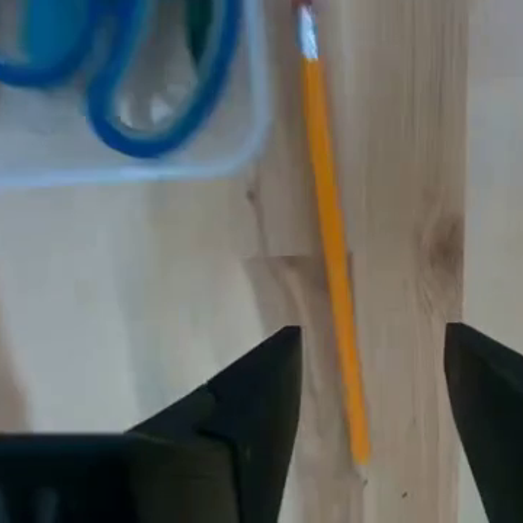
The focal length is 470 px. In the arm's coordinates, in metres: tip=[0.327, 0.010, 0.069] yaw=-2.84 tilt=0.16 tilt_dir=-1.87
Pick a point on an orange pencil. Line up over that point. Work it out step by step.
Orange pencil: pixel (333, 240)
Going straight down, the gripper lands at: (343, 274)
Gap right in the image ≈ -0.004 m
Gap up in the image ≈ 0.014 m
Image right, in the arm's axes = (cos(yaw), sin(yaw)) = (cos(-2.84), sin(-2.84)) = (-0.955, -0.297)
Image up, in the arm's axes = (-sin(yaw), cos(yaw)) = (0.297, -0.955)
Move = gap right · image right + gap up · image up = -0.004 · (-0.955, -0.297) + 0.014 · (0.297, -0.955) = (0.008, -0.012) m
New position = tip + move = (0.327, 0.010) + (0.008, -0.012) = (0.335, -0.002) m
Distance to move = √(0.008² + (-0.012)²) = 0.014 m
Lined up to begin with (within 0.02 m)? 0.014 < 0.02, so yes
